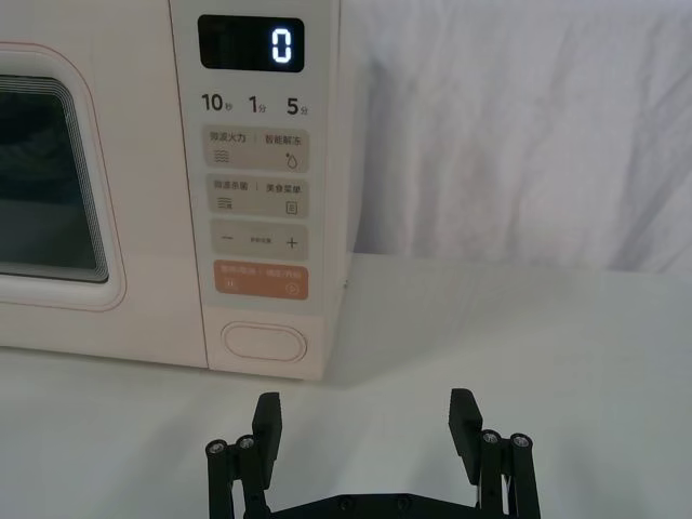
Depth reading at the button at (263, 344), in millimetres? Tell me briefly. Looks like 280 mm.
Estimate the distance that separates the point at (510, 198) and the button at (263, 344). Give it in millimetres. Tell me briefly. The distance is about 416 mm.
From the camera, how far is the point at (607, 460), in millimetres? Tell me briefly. Close to 261 mm.
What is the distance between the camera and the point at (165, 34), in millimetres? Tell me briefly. About 208 mm from the camera.
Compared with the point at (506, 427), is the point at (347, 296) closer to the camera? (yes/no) no
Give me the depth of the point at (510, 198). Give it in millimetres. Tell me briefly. It's about 562 mm away.
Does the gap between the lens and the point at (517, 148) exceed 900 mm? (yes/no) no
